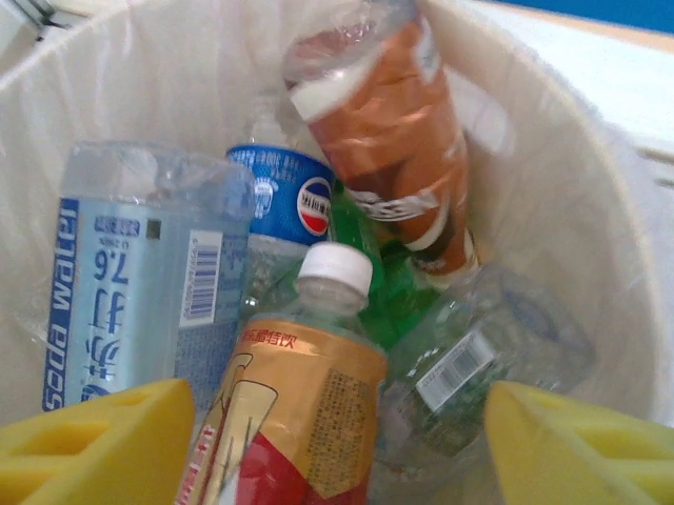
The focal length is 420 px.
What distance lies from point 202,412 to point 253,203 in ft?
0.264

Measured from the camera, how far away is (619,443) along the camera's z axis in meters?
0.071

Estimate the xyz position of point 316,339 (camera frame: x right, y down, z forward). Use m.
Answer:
(-0.006, 0.028, 0.135)

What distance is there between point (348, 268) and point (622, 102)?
1.297 ft

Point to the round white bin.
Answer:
(569, 211)

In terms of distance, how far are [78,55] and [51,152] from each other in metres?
0.046

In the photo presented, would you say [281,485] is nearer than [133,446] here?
No

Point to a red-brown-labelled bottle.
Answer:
(390,138)

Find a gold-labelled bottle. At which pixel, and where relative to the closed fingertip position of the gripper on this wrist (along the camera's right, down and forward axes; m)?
(304, 400), offset (-0.011, 0.012, 0.034)

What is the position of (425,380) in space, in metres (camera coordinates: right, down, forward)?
(0.032, 0.044, 0.143)

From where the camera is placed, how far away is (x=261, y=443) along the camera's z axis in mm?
121

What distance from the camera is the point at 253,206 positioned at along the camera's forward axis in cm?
16.6

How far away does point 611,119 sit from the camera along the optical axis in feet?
1.382

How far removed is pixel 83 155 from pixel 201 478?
0.359 ft

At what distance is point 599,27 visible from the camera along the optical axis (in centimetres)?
33.7

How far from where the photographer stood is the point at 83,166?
13.3 centimetres

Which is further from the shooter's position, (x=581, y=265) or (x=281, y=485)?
(x=581, y=265)

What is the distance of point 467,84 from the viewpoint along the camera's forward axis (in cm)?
16.8

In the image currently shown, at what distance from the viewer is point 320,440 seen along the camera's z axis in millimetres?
125

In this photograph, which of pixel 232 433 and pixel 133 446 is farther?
pixel 232 433
